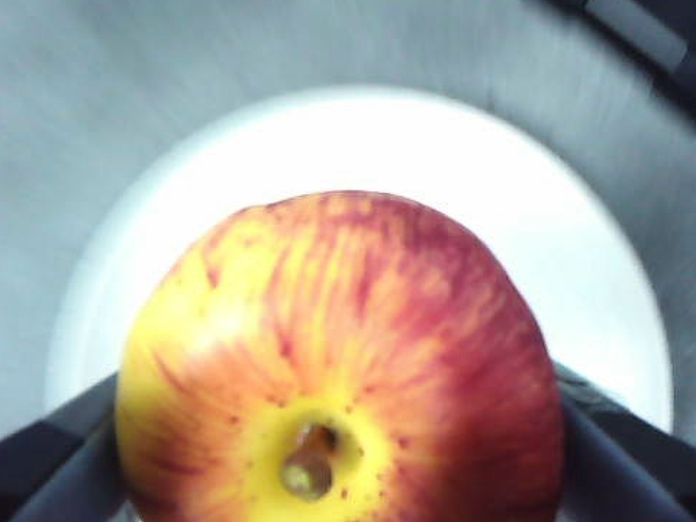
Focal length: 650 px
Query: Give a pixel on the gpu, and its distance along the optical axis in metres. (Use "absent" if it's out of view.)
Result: absent
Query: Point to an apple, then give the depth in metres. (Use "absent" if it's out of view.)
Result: (340, 389), 0.093 meters
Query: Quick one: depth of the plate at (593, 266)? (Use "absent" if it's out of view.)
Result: Its depth is about 0.231 meters.
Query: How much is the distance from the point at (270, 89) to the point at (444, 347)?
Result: approx 0.206 meters
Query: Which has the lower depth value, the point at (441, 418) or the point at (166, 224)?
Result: The closer one is the point at (441, 418).
